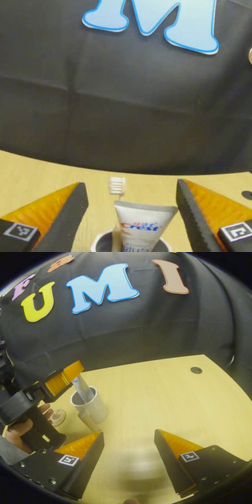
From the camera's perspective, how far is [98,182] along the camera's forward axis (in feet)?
1.45

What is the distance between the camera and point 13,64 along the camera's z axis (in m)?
0.46

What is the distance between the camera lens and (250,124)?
634 mm

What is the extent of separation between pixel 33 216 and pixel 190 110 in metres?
0.55

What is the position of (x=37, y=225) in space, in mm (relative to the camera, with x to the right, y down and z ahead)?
(-46, 61, 81)

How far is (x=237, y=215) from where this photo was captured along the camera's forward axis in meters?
0.08

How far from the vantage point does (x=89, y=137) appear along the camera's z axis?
55.8 centimetres

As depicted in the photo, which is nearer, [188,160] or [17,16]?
[17,16]

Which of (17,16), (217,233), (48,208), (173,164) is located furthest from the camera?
(173,164)

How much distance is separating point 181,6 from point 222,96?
35.5cm

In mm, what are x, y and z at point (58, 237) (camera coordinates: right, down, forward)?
(-34, 66, 78)

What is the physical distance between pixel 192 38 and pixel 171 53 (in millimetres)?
92

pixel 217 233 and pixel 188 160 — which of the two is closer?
pixel 217 233

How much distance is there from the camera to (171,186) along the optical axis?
0.47 metres

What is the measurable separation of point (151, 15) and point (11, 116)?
21.23 inches

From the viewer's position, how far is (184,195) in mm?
120

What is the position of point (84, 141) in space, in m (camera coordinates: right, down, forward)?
(-0.121, 0.053, 0.560)

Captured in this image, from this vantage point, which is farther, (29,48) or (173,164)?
(173,164)

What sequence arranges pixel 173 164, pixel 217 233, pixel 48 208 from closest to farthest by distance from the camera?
1. pixel 217 233
2. pixel 48 208
3. pixel 173 164

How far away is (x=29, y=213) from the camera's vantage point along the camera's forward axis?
0.09 meters

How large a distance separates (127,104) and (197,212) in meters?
0.47

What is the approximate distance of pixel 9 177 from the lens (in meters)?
0.35

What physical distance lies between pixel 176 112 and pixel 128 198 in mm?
316
